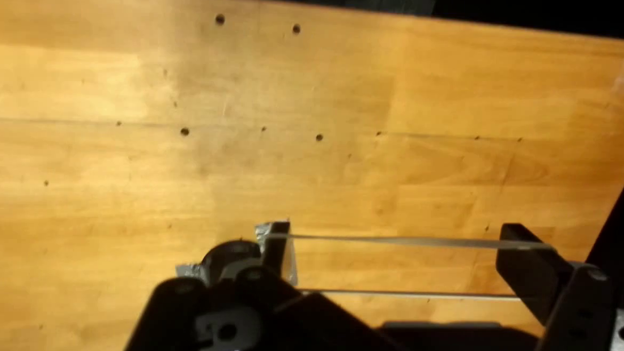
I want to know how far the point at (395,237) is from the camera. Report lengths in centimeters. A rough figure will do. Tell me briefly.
The camera is separated from the point at (395,237) by 58 centimeters.
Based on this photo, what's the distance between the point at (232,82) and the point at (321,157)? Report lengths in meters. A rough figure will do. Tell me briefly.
The point at (232,82) and the point at (321,157) sit about 0.14 meters from each other.
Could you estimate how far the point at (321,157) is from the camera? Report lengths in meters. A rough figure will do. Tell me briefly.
The point at (321,157) sits 0.49 meters from the camera.
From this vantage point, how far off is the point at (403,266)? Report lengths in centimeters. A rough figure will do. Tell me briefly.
Relative to the camera, the point at (403,266) sits at a depth of 61 centimeters.
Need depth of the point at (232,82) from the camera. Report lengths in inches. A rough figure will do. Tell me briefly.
In camera coordinates, the point at (232,82) has a depth of 17 inches.
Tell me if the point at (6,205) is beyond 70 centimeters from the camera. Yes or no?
No.
